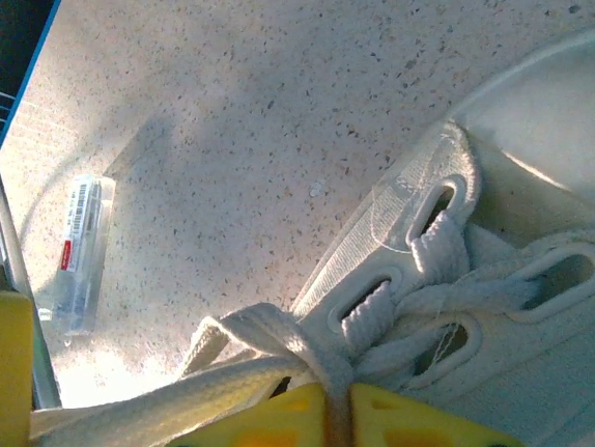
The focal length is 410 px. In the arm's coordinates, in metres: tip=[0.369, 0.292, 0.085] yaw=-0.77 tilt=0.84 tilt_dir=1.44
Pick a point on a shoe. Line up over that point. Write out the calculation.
Shoe: pixel (518, 259)
Going straight down, the gripper lands at: (447, 373)
Gap right in the image ≈ 0.038 m
Gap up in the image ≈ 0.033 m
Image right, in the arm's axes = (cos(yaw), sin(yaw)) = (cos(-0.77), sin(-0.77)) = (0.718, -0.696)
Image up, in the arm's axes = (-sin(yaw), cos(yaw)) = (0.696, 0.718)
Move = gap right × image right + gap up × image up = 0.038 × (0.718, -0.696) + 0.033 × (0.696, 0.718) = (0.050, -0.003) m
New position = tip + move = (0.369, 0.292) + (0.050, -0.003) = (0.419, 0.289) m
Distance to move = √(0.050² + (-0.003)²) = 0.050 m
Already lined up (within 0.02 m)? 0.050 ≥ 0.02, so no
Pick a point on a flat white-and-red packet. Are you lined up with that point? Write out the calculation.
Flat white-and-red packet: pixel (80, 249)
Going straight down, the gripper lands at: (447, 373)
Gap right in the image ≈ -0.276 m
Gap up in the image ≈ 0.078 m
Image right, in the arm's axes = (cos(yaw), sin(yaw)) = (cos(-0.77), sin(-0.77)) = (0.718, -0.696)
Image up, in the arm's axes = (-sin(yaw), cos(yaw)) = (0.696, 0.718)
Move = gap right × image right + gap up × image up = -0.276 × (0.718, -0.696) + 0.078 × (0.696, 0.718) = (-0.144, 0.248) m
New position = tip + move = (0.369, 0.292) + (-0.144, 0.248) = (0.225, 0.540) m
Distance to move = √((-0.144)² + 0.248²) = 0.287 m
Lined up (within 0.02 m)? 0.287 ≥ 0.02, so no
